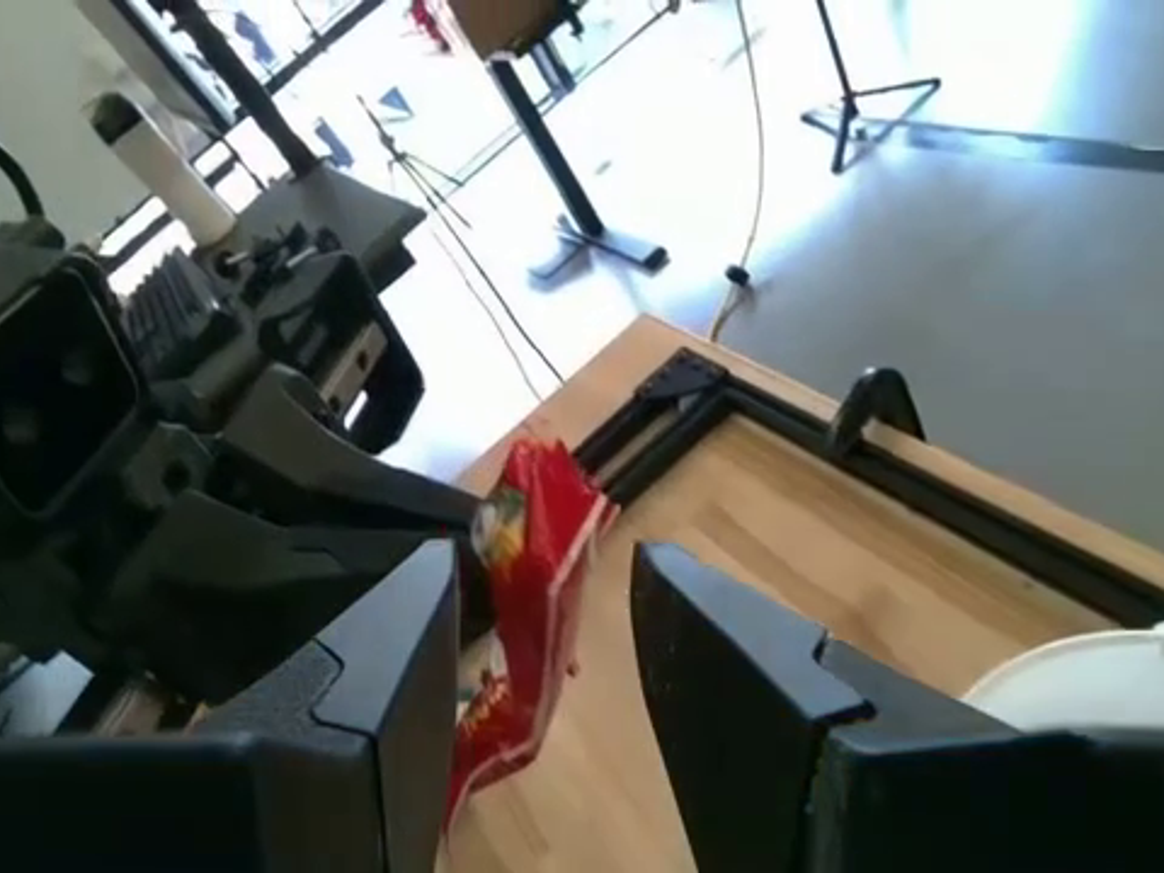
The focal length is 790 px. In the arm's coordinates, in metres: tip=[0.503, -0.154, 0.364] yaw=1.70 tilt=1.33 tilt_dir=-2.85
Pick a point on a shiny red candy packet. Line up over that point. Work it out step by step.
Shiny red candy packet: pixel (544, 517)
Where the gripper would land: (573, 586)
Error right in the image ≈ -0.001 m
Error up in the image ≈ 0.010 m
Image right, in the arm's axes = (cos(yaw), sin(yaw)) = (cos(1.70), sin(1.70)) = (-0.129, 0.992)
Image up, in the arm's axes = (-sin(yaw), cos(yaw)) = (-0.992, -0.129)
Move = error right × image right + error up × image up = -0.001 × (-0.129, 0.992) + 0.010 × (-0.992, -0.129) = (-0.010, -0.002) m
New position = tip + move = (0.503, -0.154) + (-0.010, -0.002) = (0.493, -0.156) m
Length of the move = √((-0.010)² + (-0.002)²) = 0.010 m
Lined up to begin with (within 0.02 m)? 0.010 < 0.02, so yes
